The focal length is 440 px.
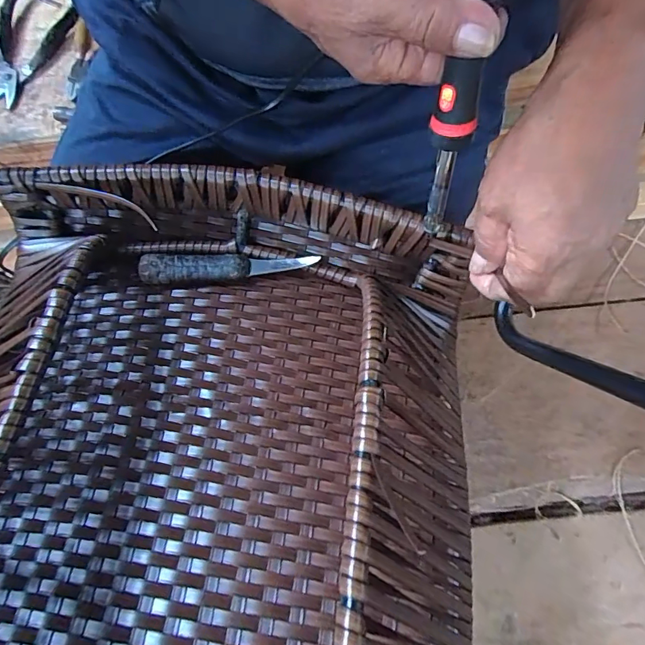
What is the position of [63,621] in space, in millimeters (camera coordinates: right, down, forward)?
(-141, 159, 242)

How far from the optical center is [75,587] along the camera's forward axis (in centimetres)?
25.1

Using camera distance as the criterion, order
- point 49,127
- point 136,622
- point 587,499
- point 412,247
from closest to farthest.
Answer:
point 136,622 → point 412,247 → point 49,127 → point 587,499

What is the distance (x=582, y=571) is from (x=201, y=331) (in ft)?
1.866

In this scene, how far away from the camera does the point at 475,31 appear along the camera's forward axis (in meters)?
0.186

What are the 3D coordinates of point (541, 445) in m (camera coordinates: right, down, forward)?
(0.286, 0.159, 0.663)

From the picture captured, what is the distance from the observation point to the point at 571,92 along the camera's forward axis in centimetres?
20.9

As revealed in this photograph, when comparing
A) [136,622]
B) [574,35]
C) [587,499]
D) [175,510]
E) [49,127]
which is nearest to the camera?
[574,35]

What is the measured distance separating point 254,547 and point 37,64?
0.567 meters

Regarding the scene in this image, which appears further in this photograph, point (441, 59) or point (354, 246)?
point (354, 246)

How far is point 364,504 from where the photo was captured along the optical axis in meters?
0.226

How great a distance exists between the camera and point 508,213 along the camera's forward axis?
24.5cm

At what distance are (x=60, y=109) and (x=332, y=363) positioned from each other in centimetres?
40.4

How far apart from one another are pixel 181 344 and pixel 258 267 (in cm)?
9.1

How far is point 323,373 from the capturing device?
34.8 cm

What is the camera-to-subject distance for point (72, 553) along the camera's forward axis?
0.852ft

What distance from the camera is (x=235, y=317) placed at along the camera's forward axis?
14.06 inches

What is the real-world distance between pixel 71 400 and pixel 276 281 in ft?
0.598

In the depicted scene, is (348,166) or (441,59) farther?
(348,166)

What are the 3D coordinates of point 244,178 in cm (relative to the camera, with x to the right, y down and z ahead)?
(-6.2, -11.3, 32.8)

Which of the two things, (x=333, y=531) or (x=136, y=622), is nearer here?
(x=136, y=622)

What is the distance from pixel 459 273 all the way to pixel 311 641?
0.257 m

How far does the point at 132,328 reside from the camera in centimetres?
34.0
